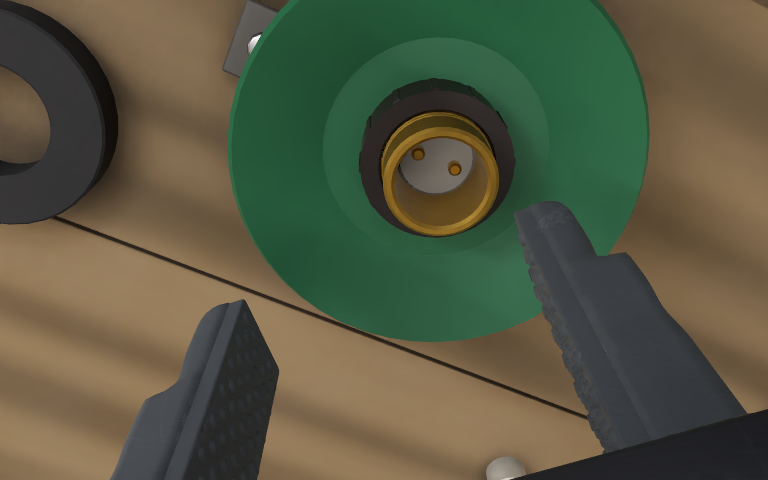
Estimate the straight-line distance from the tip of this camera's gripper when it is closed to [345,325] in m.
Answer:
0.123

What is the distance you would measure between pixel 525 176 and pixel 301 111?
66mm

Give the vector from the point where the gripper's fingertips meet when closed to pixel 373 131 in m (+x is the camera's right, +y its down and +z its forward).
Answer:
(-0.004, -0.040, 0.033)

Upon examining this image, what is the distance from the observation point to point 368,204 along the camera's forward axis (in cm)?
21.3

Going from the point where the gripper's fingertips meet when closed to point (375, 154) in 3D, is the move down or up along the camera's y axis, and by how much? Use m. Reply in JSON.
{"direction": "up", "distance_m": 0.034}

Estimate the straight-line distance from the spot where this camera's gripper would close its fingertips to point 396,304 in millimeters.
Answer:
63

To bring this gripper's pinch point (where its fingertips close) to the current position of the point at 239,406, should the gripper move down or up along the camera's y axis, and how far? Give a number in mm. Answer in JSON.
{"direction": "down", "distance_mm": 19}

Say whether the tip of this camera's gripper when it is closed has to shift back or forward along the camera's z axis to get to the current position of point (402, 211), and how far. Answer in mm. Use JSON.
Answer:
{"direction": "forward", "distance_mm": 29}

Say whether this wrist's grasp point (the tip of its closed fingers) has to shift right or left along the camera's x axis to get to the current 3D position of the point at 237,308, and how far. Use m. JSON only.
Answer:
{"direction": "left", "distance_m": 0.032}

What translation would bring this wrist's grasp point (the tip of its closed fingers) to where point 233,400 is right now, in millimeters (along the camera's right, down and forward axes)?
(-29, 17, -23)

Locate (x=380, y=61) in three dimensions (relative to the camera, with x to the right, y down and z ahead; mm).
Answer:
(-1, -48, 195)

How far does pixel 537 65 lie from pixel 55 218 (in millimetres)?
172

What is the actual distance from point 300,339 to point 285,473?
6.6 cm

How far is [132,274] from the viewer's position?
26.3 centimetres

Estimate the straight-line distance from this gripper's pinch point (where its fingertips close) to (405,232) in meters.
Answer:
0.062

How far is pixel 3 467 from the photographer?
0.983 feet

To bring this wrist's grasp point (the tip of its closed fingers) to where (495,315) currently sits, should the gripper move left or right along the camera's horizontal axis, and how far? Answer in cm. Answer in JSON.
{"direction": "right", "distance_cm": 3.2}

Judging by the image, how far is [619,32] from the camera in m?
0.183

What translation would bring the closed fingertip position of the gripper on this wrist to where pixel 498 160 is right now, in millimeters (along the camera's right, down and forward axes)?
(29, -33, 37)

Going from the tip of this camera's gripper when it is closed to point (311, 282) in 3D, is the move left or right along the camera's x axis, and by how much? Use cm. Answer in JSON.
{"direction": "left", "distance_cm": 2.3}
